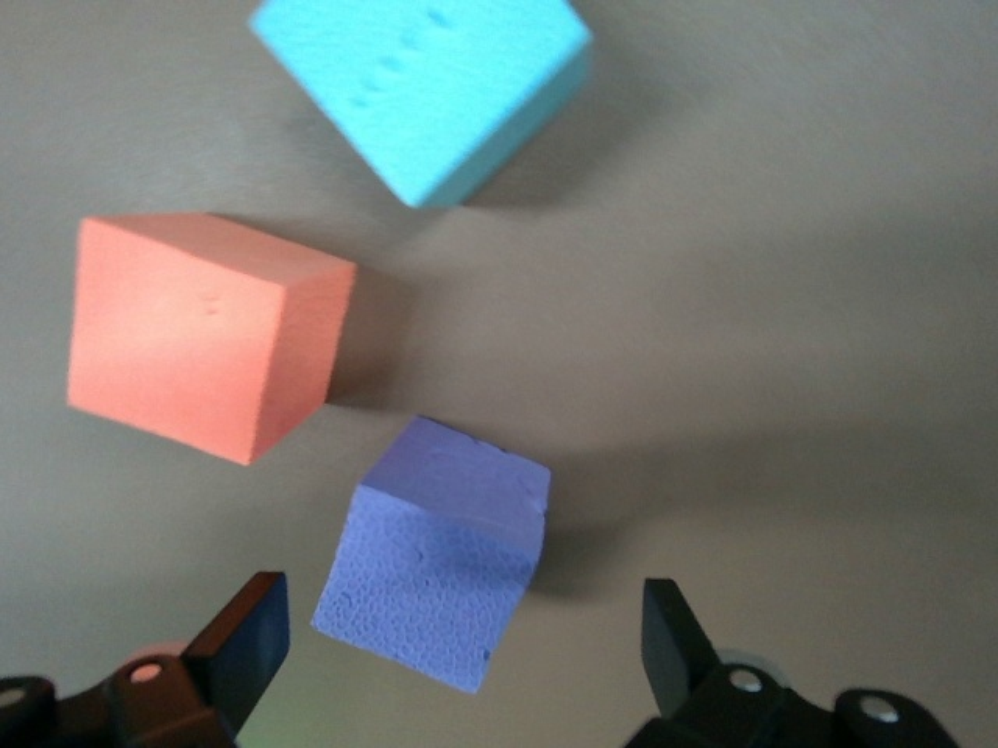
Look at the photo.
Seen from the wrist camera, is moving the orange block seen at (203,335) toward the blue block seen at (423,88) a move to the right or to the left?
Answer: right
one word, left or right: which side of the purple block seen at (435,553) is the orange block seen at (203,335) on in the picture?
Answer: left
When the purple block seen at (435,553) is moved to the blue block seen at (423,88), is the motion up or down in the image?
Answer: up
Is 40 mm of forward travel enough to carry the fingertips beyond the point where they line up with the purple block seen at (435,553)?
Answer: yes
